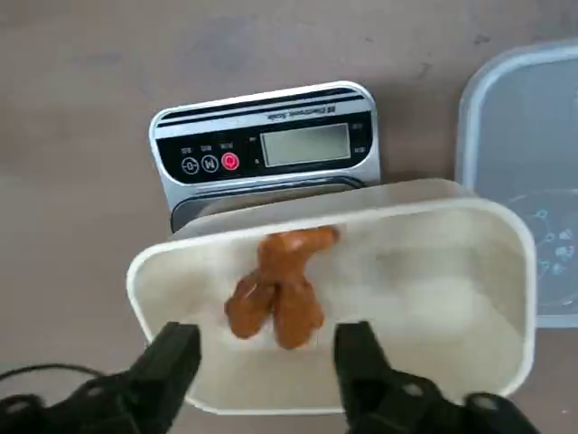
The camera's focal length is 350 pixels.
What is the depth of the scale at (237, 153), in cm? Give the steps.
Real size ≈ 14.8 cm
Edge pixels: (159, 173), (377, 121)
Apparent size = √((377 − 159)² + (173 − 121)²) = 224 px
Distance = focal length × real size / apparent size = 350 × 14.8 / 224 = 23.1 cm
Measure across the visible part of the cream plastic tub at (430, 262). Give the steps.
Real size ≈ 19.9 cm
Edge pixels: (138, 319), (535, 281)
Apparent size = √((535 − 138)² + (319 − 281)²) = 399 px
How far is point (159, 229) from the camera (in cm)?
28.0
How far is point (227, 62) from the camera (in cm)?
22.2
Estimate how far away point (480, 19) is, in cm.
19.3
